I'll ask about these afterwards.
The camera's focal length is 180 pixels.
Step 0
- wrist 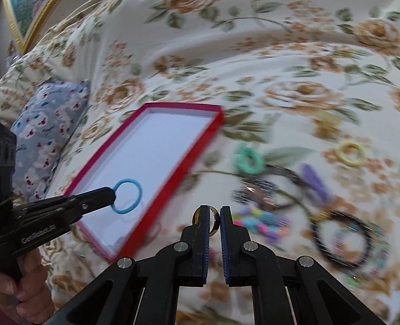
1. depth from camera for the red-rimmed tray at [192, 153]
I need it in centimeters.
Approximately 25.7 cm
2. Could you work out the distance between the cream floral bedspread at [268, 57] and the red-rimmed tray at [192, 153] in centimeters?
Approximately 33.9 cm
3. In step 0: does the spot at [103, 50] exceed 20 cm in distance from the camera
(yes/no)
Yes
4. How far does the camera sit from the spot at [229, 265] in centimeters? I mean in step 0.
Approximately 7.1 cm
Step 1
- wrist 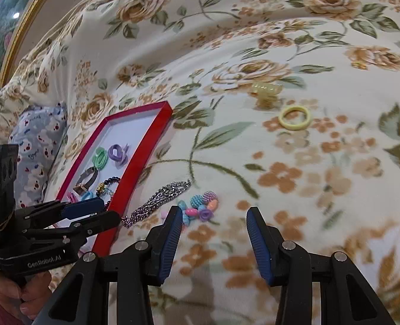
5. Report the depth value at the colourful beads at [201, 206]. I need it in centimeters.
Approximately 17.2 cm
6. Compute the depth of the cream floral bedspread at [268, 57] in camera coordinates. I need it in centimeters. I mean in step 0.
Approximately 38.8 cm
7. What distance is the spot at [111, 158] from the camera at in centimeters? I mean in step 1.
Approximately 29.0 cm
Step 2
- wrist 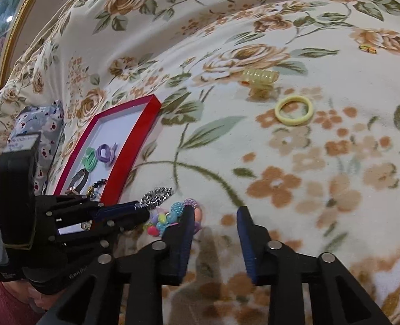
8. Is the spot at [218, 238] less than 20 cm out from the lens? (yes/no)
Yes
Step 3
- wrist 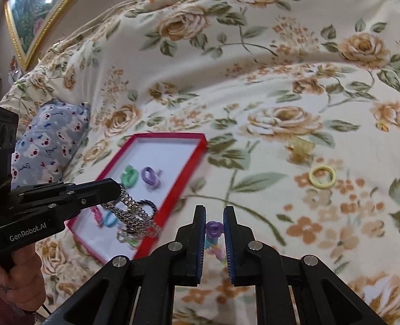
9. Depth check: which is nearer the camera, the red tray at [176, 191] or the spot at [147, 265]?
The spot at [147, 265]
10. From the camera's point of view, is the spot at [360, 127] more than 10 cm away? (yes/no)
Yes
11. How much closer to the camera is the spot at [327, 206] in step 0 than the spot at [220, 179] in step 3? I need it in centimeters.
13.9 cm
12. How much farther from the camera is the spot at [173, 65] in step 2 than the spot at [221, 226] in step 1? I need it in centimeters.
22.4 cm
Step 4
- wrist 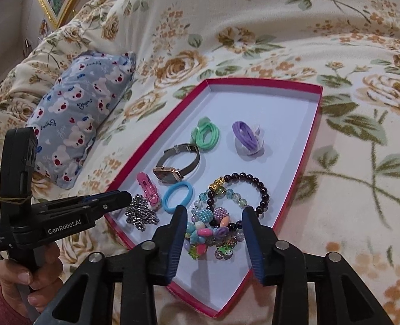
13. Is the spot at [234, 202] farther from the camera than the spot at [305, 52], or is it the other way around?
The spot at [305, 52]
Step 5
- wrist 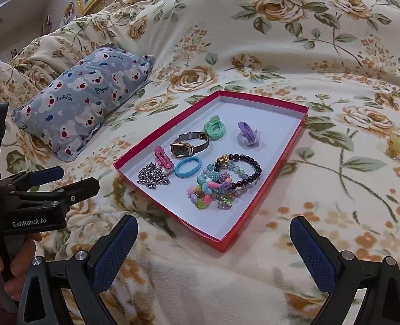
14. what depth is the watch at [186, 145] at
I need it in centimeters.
Approximately 27.2 cm
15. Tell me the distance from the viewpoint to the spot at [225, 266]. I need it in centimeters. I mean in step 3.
Approximately 18.0 cm
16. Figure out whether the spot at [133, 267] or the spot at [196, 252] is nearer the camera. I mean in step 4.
The spot at [133, 267]
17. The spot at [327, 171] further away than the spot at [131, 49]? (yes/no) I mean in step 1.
No
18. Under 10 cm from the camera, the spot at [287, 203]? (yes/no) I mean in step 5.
No
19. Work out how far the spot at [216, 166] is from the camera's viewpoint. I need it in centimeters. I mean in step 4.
Approximately 21.7 cm
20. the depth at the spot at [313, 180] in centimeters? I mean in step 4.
Approximately 15.3 cm
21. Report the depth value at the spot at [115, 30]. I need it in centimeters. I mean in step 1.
Approximately 43.4 cm
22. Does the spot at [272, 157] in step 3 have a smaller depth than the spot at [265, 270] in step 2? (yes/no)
No
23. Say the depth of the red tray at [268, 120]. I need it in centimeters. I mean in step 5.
Approximately 31.9 cm
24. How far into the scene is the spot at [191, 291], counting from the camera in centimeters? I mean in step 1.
Approximately 11.8 cm
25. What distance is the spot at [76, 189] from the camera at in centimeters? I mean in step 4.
Approximately 40.4 cm
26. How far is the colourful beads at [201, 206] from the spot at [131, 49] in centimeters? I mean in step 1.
Approximately 55.3 cm
